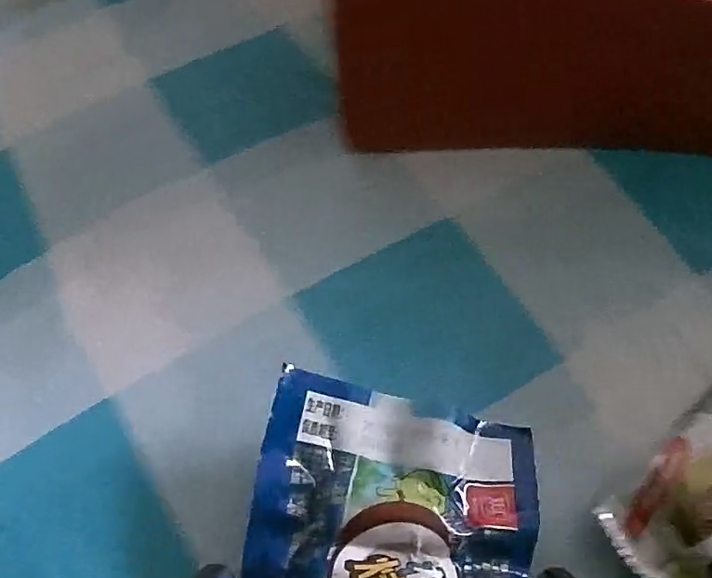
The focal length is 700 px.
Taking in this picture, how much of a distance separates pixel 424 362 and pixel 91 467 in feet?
0.310

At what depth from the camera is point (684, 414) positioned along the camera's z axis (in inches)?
6.98

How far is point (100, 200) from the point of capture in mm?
214

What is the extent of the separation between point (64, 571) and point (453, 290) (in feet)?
0.432

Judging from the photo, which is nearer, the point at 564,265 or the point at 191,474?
the point at 191,474

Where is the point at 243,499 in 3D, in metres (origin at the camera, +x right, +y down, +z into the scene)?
(-0.029, 0.052, 0.167)

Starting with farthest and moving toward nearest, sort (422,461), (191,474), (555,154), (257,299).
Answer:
(555,154), (257,299), (191,474), (422,461)

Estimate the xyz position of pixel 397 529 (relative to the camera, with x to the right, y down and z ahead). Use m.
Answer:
(0.009, 0.051, 0.140)

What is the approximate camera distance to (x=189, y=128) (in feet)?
0.751

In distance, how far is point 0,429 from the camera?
0.176m

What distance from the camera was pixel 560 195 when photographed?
214 millimetres

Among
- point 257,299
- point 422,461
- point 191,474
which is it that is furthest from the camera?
point 257,299

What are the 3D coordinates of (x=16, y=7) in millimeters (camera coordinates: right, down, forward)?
(-155, -138, 275)

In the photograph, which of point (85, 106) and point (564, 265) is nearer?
point (564, 265)

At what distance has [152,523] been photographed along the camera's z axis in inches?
6.45

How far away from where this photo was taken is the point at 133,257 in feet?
0.664

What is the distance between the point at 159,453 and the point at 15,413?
0.047 m

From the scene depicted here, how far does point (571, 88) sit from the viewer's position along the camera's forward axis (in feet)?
0.650

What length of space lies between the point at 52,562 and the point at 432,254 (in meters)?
0.137

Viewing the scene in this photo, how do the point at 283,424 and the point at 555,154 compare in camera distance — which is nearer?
the point at 283,424

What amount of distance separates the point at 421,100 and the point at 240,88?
0.072 m

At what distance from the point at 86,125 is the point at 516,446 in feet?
0.600

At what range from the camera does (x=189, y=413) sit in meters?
0.178
